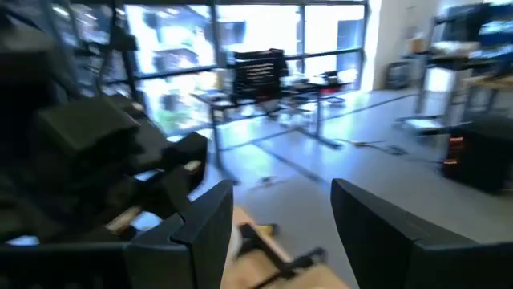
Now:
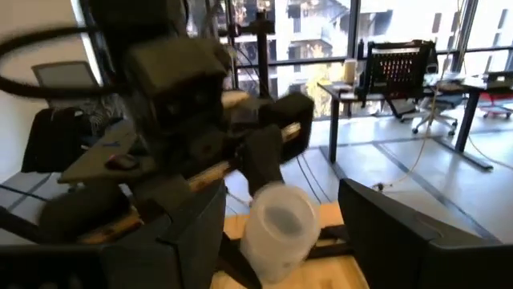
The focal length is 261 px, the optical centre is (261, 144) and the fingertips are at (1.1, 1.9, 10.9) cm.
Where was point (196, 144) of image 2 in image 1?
[112, 193]
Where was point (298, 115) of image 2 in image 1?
[197, 153]
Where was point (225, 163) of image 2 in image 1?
[136, 207]
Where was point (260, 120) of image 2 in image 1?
[163, 160]
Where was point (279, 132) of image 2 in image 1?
[183, 168]
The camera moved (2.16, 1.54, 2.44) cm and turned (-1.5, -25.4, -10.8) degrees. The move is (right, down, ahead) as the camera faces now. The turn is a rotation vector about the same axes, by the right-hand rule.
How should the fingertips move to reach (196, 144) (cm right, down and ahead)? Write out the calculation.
In image 1: (112, 193)
Lens distortion: small
With the camera's turn undone = (112, 193) rotated by (1.5, 25.4, 10.8) degrees = (236, 165)
Shift in x = 236 − 196 = 40 px
Pixels from centre = 236 − 261 = -25 px
Depth = (focal length × move right − pixels from centre × move ahead) ÷ shift = (261 × 2.16 − (-25) × 2.44) ÷ 40 = (563.76 − (-61)) ÷ 40 = 624.76 ÷ 40 = 15.6 cm
Right of the camera = (x − centre x) × depth ÷ focal length = (196 − 261) × 15.6 ÷ 261 = -3.9 cm
Down from the camera = (y − centre y) × depth ÷ focal length = (144 − 144) × 15.6 ÷ 261 = 0.0 cm
Offset = (right, down, depth) − fingertips = (-3.9, 0.0, 15.6) − (1.1, 1.9, 10.9) = (-5.0, -1.9, 4.7) cm
Would closing now pinch that exact spot? no
